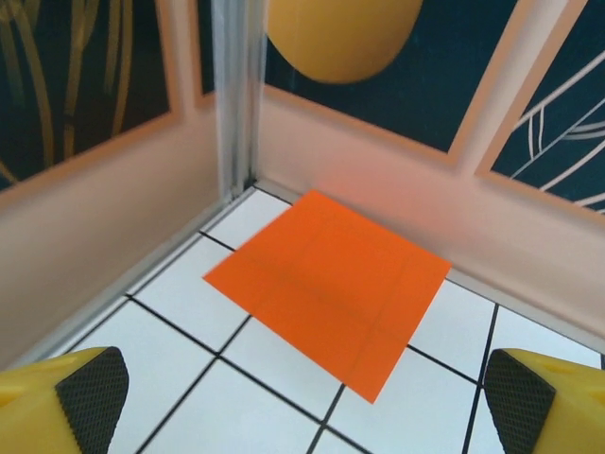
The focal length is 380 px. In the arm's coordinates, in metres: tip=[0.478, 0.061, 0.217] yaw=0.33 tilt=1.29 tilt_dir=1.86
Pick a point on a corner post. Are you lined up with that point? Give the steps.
Corner post: at (234, 104)
Spot straight below the gripper: below the picture
Offset right in the picture: about -0.063 m
Offset up in the picture: about 0.352 m
Picture right, in the arm's axes = (cos(yaw), sin(yaw)) = (cos(0.33), sin(0.33)) = (0.946, 0.324)
Picture up, in the arm's axes = (-sin(yaw), cos(yaw)) = (-0.324, 0.946)
Move = offset right * picture right + offset up * picture up = -0.063 * (0.946, 0.324) + 0.352 * (-0.324, 0.946) = (-0.174, 0.313) m
New position = tip + move = (0.478, 0.061) + (-0.174, 0.313) = (0.304, 0.374) m
Distance to move = sqrt((-0.174)^2 + 0.313^2) = 0.358 m
Lined up (within 0.02 m)? 0.358 >= 0.02, so no
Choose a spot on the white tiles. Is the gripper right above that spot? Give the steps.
White tiles: at (181, 305)
Spot straight below the gripper: below the picture
Offset right in the picture: about -0.083 m
Offset up in the picture: about 0.156 m
Picture right, in the arm's axes = (cos(yaw), sin(yaw)) = (cos(0.33), sin(0.33)) = (0.946, 0.324)
Picture up, in the arm's axes = (-sin(yaw), cos(yaw)) = (-0.324, 0.946)
Move = offset right * picture right + offset up * picture up = -0.083 * (0.946, 0.324) + 0.156 * (-0.324, 0.946) = (-0.129, 0.121) m
New position = tip + move = (0.478, 0.061) + (-0.129, 0.121) = (0.349, 0.182) m
Distance to move = sqrt((-0.129)^2 + 0.121^2) = 0.177 m
Lined up (within 0.02 m)? 0.177 >= 0.02, so no
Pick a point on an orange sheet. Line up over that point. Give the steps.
Orange sheet: at (332, 288)
Spot straight below the gripper: below the picture
Offset right in the picture: about 0.057 m
Offset up in the picture: about 0.189 m
Picture right, in the arm's axes = (cos(yaw), sin(yaw)) = (cos(0.33), sin(0.33)) = (0.946, 0.324)
Picture up, in the arm's axes = (-sin(yaw), cos(yaw)) = (-0.324, 0.946)
Move = offset right * picture right + offset up * picture up = 0.057 * (0.946, 0.324) + 0.189 * (-0.324, 0.946) = (-0.007, 0.197) m
New position = tip + move = (0.478, 0.061) + (-0.007, 0.197) = (0.471, 0.258) m
Distance to move = sqrt((-0.007)^2 + 0.197^2) = 0.197 m
Already lined up (within 0.02 m)? 0.197 >= 0.02, so no
